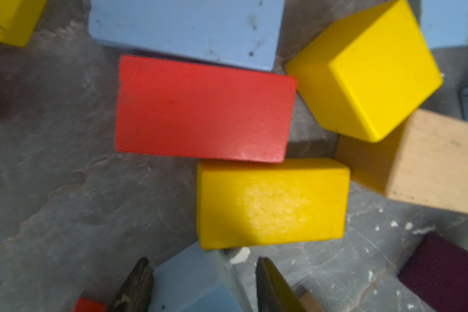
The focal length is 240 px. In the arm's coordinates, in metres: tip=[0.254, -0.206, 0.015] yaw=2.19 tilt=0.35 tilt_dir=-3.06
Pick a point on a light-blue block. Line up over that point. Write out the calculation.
Light-blue block: pixel (196, 296)
Going straight down, the gripper lands at: (204, 261)
Error right in the image ≈ -0.006 m
Error up in the image ≈ 0.003 m
Image right, in the arm's axes = (cos(yaw), sin(yaw)) = (cos(2.19), sin(2.19)) = (-0.580, 0.814)
Image up, in the arm's axes = (-sin(yaw), cos(yaw)) = (-0.814, -0.580)
Move = error right × image right + error up × image up = -0.006 × (-0.580, 0.814) + 0.003 × (-0.814, -0.580) = (0.001, -0.007) m
New position = tip + move = (0.254, -0.206) + (0.001, -0.007) = (0.255, -0.213) m
Length of the move = √(0.001² + (-0.007)²) = 0.007 m
Lined up before the move (within 0.02 m)? 0.007 < 0.02, so yes
